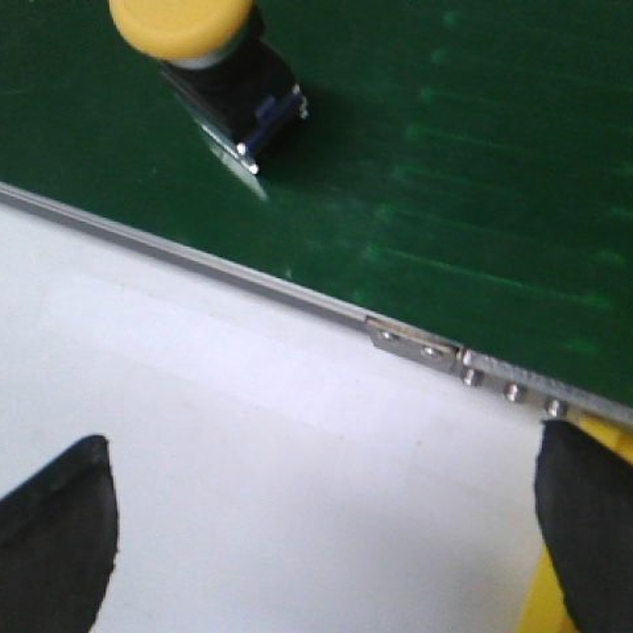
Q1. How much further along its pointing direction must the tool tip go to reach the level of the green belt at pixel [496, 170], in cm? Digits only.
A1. 12.5

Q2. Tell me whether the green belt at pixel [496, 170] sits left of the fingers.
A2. no

